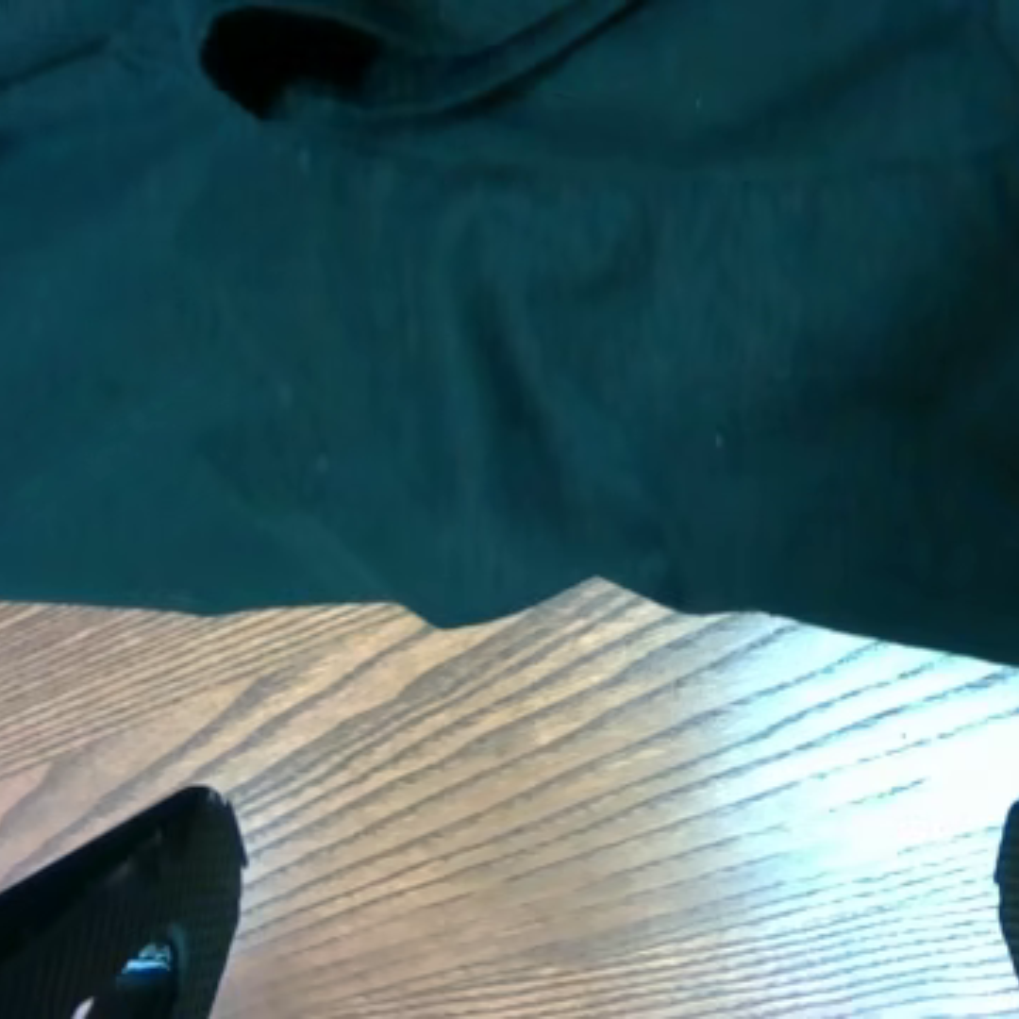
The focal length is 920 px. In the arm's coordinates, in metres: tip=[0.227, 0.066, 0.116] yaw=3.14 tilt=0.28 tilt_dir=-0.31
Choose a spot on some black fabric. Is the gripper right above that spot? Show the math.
Black fabric: pixel (445, 307)
Where the gripper would land: (767, 482)
Error right in the picture ≈ -0.078 m
Error up in the picture ≈ 0.035 m
Picture right, in the arm's axes = (cos(yaw), sin(yaw)) = (cos(3.14), sin(3.14)) = (-1.000, 0.002)
Picture up, in the arm's axes = (-sin(yaw), cos(yaw)) = (-0.002, -1.000)
Move = error right × picture right + error up × picture up = -0.078 × (-1.000, 0.002) + 0.035 × (-0.002, -1.000) = (0.078, -0.035) m
Goal = tip + move = (0.227, 0.066) + (0.078, -0.035) = (0.305, 0.031) m
Distance to move = √(0.078² + (-0.035)²) = 0.085 m
Lined up (within 0.02 m)? 0.085 ≥ 0.02, so no
